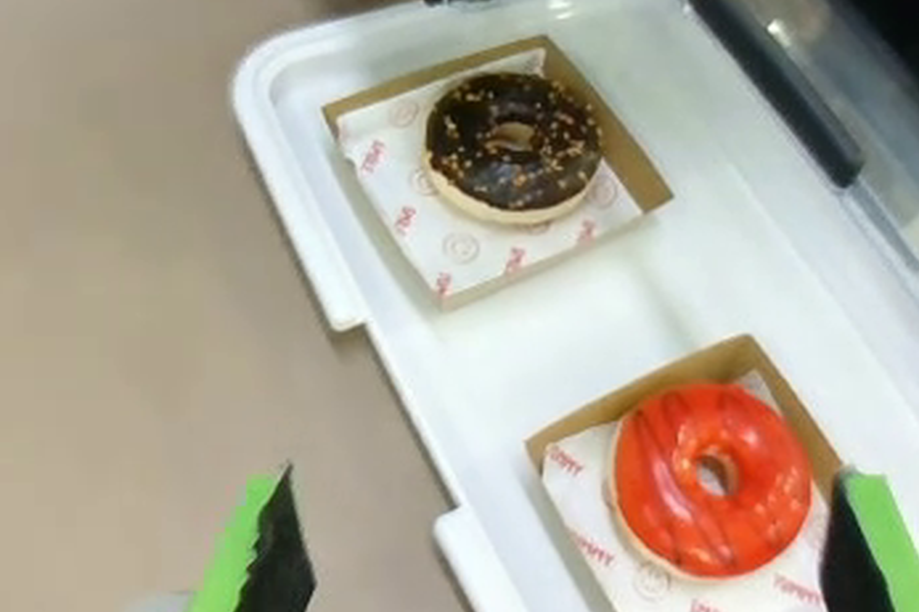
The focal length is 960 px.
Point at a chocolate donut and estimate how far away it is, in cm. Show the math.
Pixel: (509, 136)
Edges: (425, 148), (599, 148)
Size in the image = 599 - 425 = 174 px
True size ~ 9.1 cm
Depth = focal length * true size / size in the image = 960 * 9.1 / 174 = 50.2 cm
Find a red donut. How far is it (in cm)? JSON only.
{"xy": [692, 433], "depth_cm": 41.2}
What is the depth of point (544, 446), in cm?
41.4
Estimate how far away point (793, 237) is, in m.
0.531
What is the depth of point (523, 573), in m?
0.399
